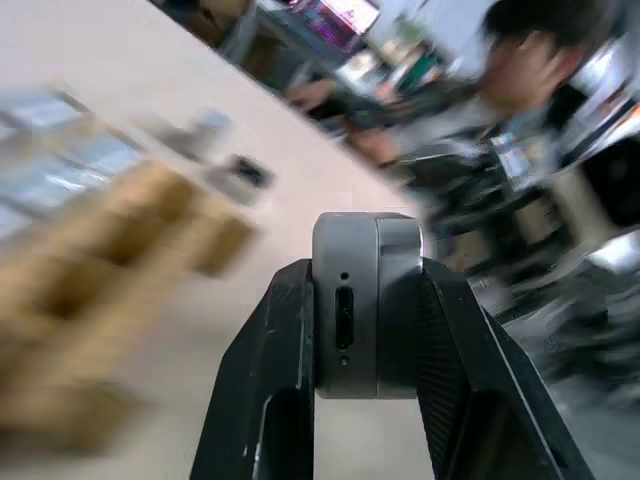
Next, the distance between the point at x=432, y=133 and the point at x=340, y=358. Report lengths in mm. 917 mm
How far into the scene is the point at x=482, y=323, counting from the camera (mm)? 67 mm
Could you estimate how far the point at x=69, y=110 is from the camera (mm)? 249 mm
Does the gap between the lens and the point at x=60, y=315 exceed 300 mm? no
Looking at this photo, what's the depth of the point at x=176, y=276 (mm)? 214 mm
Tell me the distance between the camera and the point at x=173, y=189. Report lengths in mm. 270 mm
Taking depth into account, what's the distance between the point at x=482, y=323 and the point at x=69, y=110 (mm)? 280 mm
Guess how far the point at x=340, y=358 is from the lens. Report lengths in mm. 85 mm
